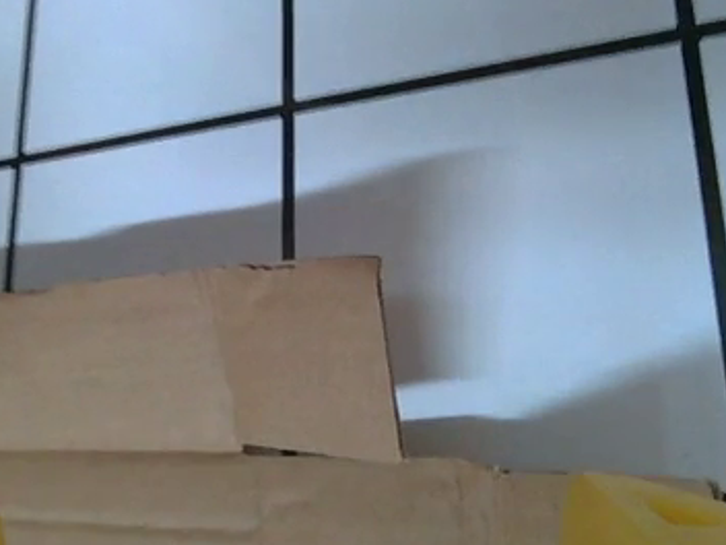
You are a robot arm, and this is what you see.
farthest of the spot at pixel [110, 40] and the spot at pixel [656, 475]	the spot at pixel [110, 40]
the spot at pixel [182, 354] depth from viewpoint	22.0 cm
the spot at pixel [328, 296] depth value	19.8 cm
the spot at pixel [485, 362] depth from viewpoint	19.3 cm
true distance the spot at pixel [110, 40] to the spot at pixel [182, 354]	10.7 cm
